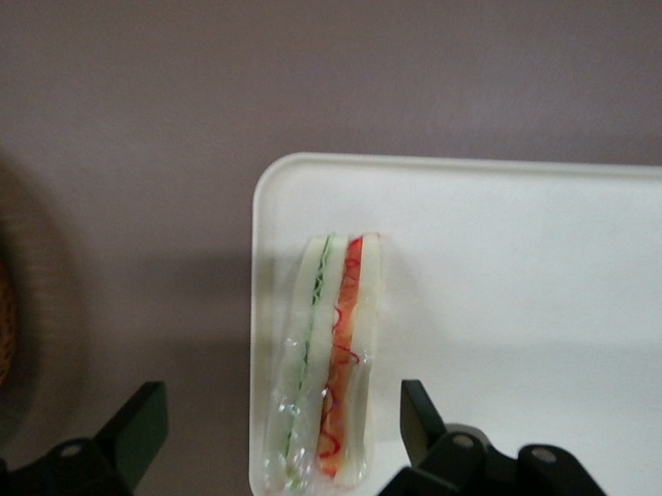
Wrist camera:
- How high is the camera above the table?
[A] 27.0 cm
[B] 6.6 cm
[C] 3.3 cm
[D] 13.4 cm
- [A] 27.0 cm
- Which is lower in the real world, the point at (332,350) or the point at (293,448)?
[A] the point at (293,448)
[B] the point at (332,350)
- [B] the point at (332,350)
